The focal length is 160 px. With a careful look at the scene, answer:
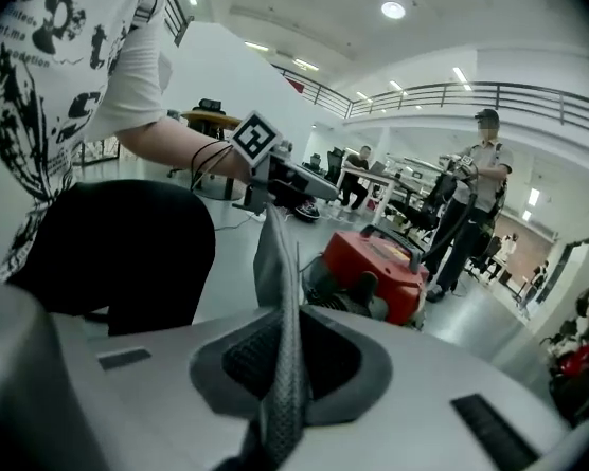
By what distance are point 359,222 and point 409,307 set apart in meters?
2.31

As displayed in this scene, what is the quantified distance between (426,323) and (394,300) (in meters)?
0.93

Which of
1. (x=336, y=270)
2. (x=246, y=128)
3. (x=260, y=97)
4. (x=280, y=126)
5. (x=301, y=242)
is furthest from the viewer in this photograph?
(x=280, y=126)

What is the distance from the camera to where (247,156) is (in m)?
0.22

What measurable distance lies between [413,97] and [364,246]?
5.62 meters

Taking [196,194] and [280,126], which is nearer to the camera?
[196,194]

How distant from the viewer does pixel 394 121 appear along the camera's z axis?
331.0cm

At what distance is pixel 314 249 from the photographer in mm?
1211

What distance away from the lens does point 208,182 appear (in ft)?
6.21

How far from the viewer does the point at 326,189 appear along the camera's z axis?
0.839ft

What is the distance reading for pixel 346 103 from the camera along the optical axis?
17.310 feet

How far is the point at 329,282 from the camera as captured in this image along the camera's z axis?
287 mm

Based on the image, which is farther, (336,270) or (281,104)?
(281,104)

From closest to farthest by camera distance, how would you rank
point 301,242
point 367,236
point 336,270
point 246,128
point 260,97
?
point 246,128, point 336,270, point 367,236, point 301,242, point 260,97

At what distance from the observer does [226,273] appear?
0.73 metres

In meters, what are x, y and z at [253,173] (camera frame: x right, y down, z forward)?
(-0.064, -0.097, 0.232)

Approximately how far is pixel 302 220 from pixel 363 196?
1.82 metres

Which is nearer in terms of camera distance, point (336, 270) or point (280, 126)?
point (336, 270)

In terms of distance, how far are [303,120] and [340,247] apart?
489.0 centimetres

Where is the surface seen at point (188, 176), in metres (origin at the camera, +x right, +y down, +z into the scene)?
(-1.476, -0.806, 1.873)

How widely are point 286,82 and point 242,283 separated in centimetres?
473.2

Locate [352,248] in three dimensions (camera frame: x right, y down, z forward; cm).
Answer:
(10.2, 2.3, 27.3)

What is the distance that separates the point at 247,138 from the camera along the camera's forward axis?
20.9 cm
